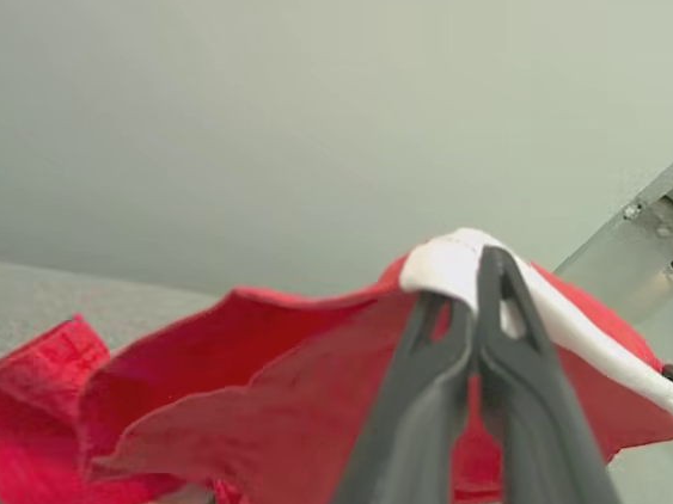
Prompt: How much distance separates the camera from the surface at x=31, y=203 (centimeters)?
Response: approximately 57.1 cm

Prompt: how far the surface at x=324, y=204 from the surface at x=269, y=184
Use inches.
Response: approximately 2.8 in

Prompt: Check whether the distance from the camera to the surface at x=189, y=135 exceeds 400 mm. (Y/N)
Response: Y

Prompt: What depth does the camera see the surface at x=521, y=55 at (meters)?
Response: approximately 0.584 m

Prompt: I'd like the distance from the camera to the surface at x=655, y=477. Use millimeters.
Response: approximately 524 mm

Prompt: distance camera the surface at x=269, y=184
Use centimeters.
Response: approximately 62.8 cm

